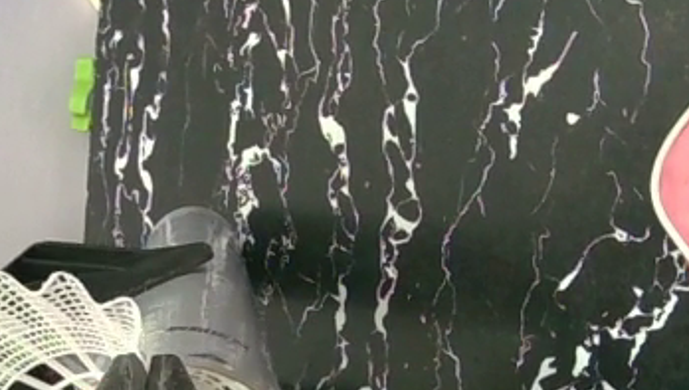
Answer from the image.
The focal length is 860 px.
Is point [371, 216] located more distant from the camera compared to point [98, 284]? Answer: Yes
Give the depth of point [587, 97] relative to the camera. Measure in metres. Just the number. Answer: 0.420
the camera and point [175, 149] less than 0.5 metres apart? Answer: No
